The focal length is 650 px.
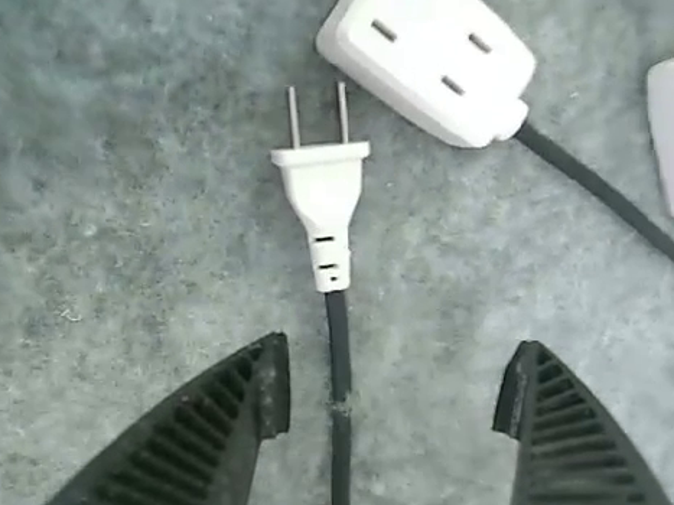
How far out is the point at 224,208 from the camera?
0.166m

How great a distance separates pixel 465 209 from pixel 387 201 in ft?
0.080

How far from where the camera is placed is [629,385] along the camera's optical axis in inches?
8.59

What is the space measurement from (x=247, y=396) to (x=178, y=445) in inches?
0.73

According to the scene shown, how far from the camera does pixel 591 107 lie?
19.1 cm

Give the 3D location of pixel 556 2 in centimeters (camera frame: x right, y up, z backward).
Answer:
(6.1, 7.0, -18.1)

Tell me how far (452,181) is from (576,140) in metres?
0.041

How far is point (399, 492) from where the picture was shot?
0.657 feet

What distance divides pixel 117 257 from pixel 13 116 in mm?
40

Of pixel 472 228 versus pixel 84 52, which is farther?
pixel 472 228

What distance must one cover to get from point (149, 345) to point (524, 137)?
0.375ft

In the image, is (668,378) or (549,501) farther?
(668,378)

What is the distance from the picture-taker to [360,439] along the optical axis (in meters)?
0.192

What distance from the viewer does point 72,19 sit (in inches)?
5.79

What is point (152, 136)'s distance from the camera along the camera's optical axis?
0.157m

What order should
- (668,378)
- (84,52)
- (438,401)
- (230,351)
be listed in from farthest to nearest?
(668,378) → (438,401) → (230,351) → (84,52)

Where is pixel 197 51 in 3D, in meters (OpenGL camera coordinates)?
(-0.034, 0.048, -0.156)

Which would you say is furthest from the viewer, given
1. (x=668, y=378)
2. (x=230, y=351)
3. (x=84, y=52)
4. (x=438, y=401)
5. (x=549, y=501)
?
(x=668, y=378)

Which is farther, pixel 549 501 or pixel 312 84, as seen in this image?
pixel 312 84

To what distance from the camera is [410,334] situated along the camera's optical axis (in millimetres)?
190

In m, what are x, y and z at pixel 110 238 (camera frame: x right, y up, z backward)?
(-0.056, 0.003, -0.160)

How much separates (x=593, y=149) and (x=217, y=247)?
0.115 meters

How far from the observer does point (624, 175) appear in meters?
0.199
